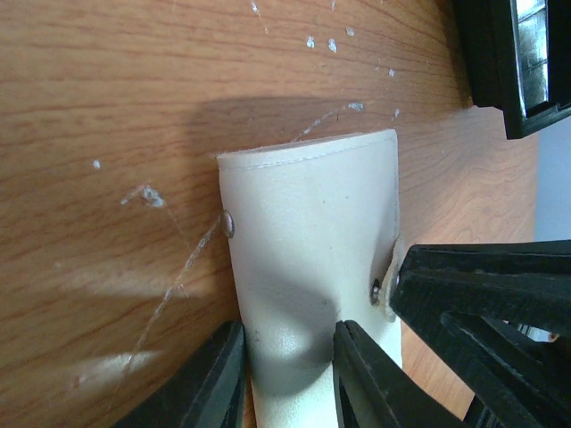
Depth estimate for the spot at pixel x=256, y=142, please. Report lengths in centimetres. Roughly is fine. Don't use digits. ten centimetres
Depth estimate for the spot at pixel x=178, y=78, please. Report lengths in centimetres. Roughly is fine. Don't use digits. eight centimetres
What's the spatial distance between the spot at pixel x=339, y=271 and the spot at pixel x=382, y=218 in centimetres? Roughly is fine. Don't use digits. three centimetres
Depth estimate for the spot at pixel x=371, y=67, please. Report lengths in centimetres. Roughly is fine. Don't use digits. fourteen centimetres
